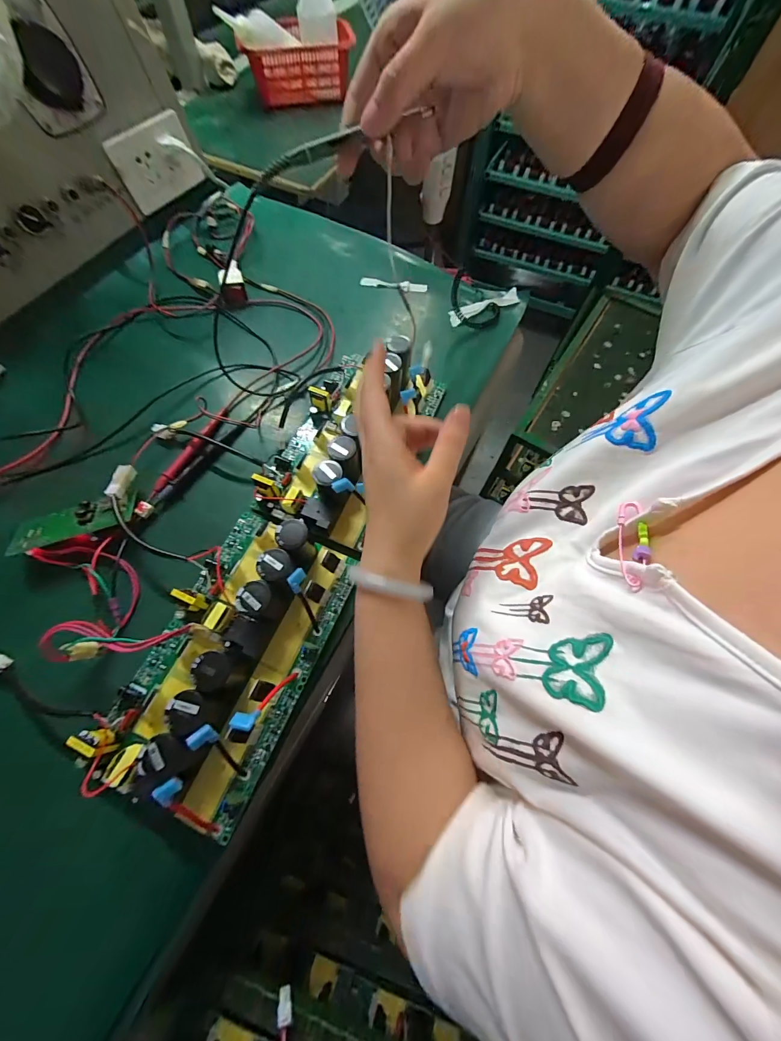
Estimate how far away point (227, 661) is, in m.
0.281
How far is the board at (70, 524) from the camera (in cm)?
35.6
